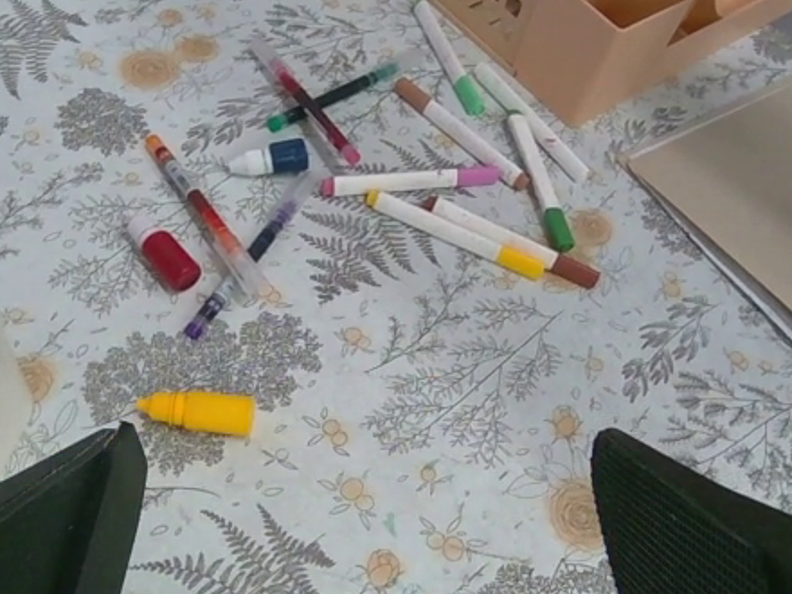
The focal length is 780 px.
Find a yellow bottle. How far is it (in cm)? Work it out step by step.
Pixel: (198, 411)
Opposite edges: (137, 404), (253, 417)
Span in pixels = √((253 − 137)² + (417 − 404)²) = 117 px
Physical span ≈ 6.1 cm
Depth = focal length × physical span / span in pixels = 780 × 6.1 / 117 = 40.7 cm
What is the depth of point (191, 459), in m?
0.404
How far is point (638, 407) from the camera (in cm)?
46.5
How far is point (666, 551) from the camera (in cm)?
11.0
